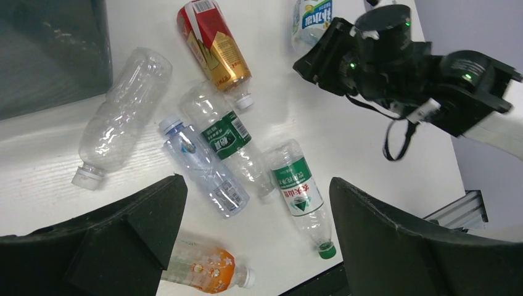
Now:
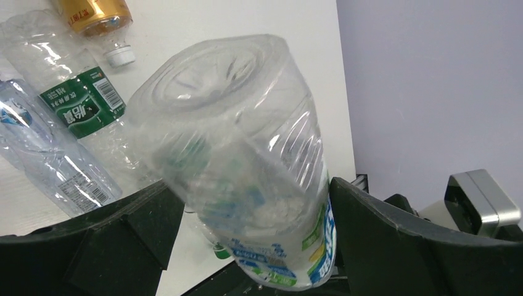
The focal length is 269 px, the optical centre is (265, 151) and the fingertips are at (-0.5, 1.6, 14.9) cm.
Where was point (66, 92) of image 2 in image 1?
[217, 129]
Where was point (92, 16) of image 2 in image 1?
[229, 79]
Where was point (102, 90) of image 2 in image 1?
[236, 125]
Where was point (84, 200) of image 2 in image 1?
[227, 201]
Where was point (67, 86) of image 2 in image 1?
[217, 125]
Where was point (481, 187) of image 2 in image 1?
out of view
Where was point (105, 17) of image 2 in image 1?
[236, 78]
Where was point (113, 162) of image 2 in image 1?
[242, 176]
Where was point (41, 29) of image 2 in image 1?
[202, 92]
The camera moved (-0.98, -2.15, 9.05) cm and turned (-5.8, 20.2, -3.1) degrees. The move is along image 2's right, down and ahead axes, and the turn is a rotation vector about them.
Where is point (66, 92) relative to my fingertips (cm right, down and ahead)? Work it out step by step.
In image 1: (217, 129)
Lens distortion: too large to triangulate
Depth by eye: about 26.1 cm
Right of the camera: about -19.6 cm
Down from the camera: about -5.8 cm
From the fingertips = (right, down, depth) - fingertips = (-19.6, -5.8, 26.1) - (-0.5, 1.6, 14.9) = (-19.1, -7.4, 11.2) cm
Would the fingertips close on that exact spot? no
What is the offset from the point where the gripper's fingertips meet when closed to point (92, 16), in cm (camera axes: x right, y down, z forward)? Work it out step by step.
In image 1: (229, 79)
Lens distortion: small, but the parallax is too slight for a reliable depth
Depth by eye: about 27.5 cm
Right of the camera: about -17.9 cm
Down from the camera: about -13.9 cm
From the fingertips = (right, down, depth) - fingertips = (-17.9, -13.9, 27.5) - (-0.5, 1.6, 14.9) = (-17.4, -15.5, 12.6) cm
Would the fingertips close on that exact spot? no
